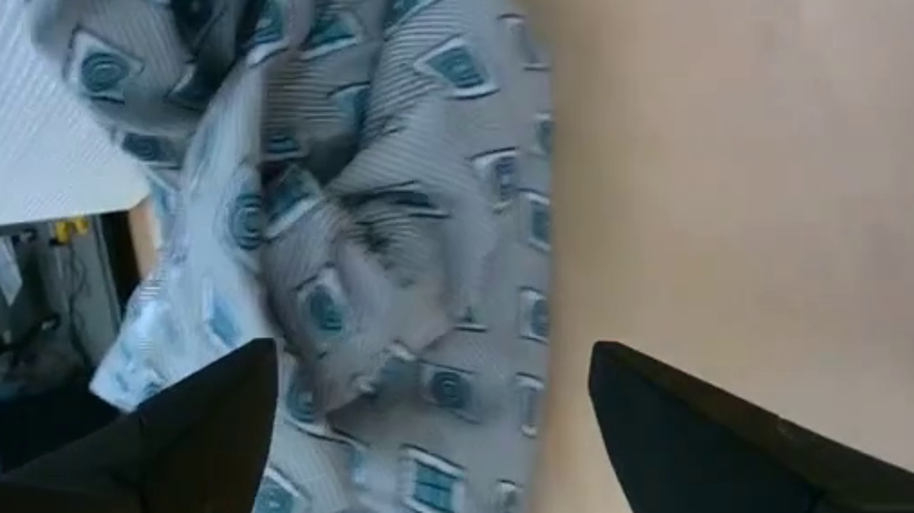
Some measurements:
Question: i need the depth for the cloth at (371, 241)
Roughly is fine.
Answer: Depth: 134 mm.

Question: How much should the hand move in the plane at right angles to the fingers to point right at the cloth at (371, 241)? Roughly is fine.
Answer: Move 11 mm to the left and 15 mm up.

